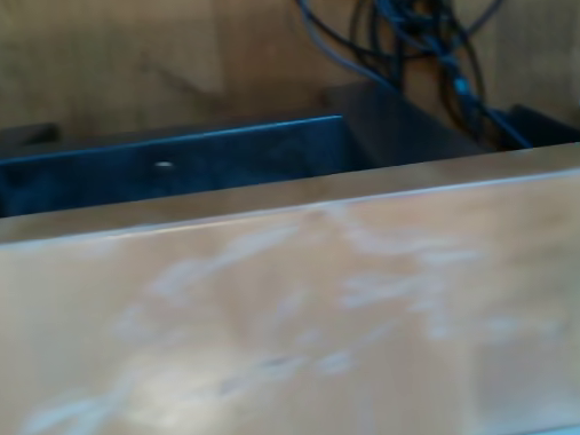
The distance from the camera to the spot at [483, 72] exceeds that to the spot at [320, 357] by 267 millimetres.
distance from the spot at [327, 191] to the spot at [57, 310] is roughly 118 millimetres
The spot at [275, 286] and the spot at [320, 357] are 36 millimetres apart.
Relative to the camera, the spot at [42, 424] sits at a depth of 291 millimetres.
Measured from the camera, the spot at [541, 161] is 285 millimetres away.
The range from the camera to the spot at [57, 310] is 278 millimetres.
